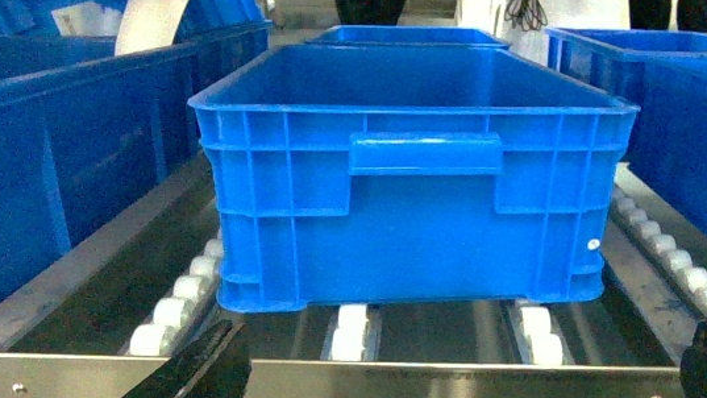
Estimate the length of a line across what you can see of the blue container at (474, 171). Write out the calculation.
Physical size ≈ 29.3 cm
Opposite edges: (215, 180), (615, 167)
Apparent size = √((615 - 215)² + (180 - 167)²) = 400 px
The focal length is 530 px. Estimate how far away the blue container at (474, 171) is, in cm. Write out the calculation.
Depth = focal length × physical size / apparent size = 530 × 29.3 / 400 = 38.8 cm
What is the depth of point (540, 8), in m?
1.544
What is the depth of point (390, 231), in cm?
39.8
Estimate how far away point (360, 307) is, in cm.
42.9
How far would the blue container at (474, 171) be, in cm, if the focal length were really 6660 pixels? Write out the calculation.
Depth = focal length × physical size / apparent size = 6660 × 29.3 / 400 = 487.8 cm
